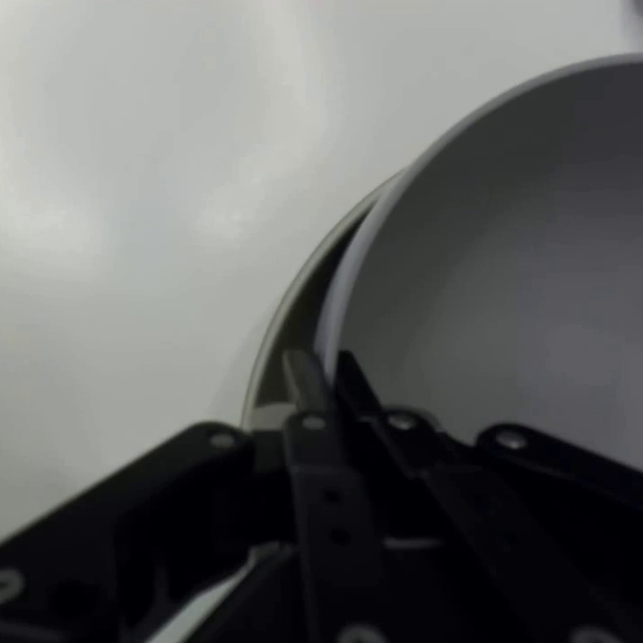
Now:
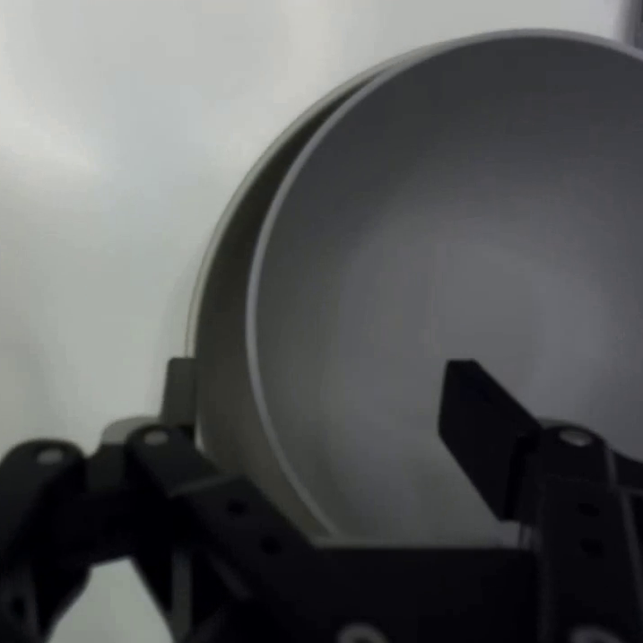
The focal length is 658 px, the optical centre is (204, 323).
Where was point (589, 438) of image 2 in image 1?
on the gripper
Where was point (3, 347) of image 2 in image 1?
[24, 481]
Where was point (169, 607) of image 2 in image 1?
on the gripper
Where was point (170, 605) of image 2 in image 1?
on the gripper
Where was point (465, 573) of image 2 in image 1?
on the gripper
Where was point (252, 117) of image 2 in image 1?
[278, 213]
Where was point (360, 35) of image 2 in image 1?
[385, 120]
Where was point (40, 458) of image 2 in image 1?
on the gripper
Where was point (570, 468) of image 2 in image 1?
on the gripper
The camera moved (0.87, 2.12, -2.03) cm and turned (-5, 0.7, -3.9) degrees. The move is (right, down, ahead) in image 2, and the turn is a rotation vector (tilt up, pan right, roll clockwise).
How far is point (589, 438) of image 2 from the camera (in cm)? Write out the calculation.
In image 1: it moves with the camera, so can't triangulate
Estimated depth ≈ 12.1 cm
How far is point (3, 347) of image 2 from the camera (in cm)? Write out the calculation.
In image 1: (24, 481)
Lens distortion: small
With the camera's turn undone = (24, 481) rotated by (5, -0.7, 3.9) degrees = (10, 409)
Disparity in y = 409 − 347 = 62 px
Pixels from centre = 409 − 323 = 86 px
Depth = (focal length × move down − pixels from centre × move ahead) / disparity = (658 × 2.12 − 86 × (-2.03)) / 62 = (1394.96 − (-174.58)) / 62 = 1569.54 / 62 = 25.3 cm
